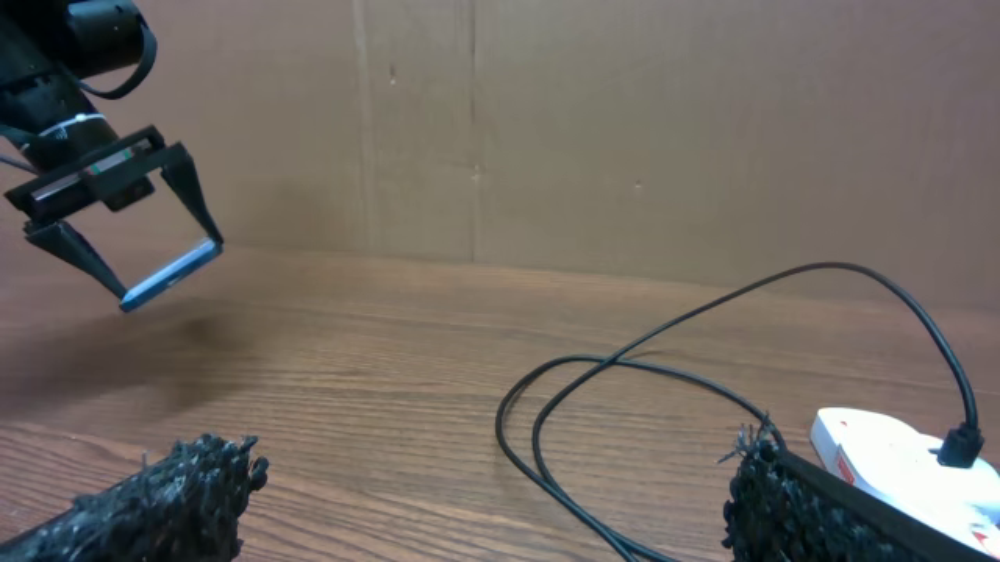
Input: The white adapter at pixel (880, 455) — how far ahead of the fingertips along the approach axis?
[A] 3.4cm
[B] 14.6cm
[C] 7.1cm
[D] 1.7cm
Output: [B]
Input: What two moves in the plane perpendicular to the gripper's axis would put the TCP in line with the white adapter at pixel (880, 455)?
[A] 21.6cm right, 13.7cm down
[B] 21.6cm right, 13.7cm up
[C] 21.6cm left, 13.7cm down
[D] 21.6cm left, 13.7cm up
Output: [A]
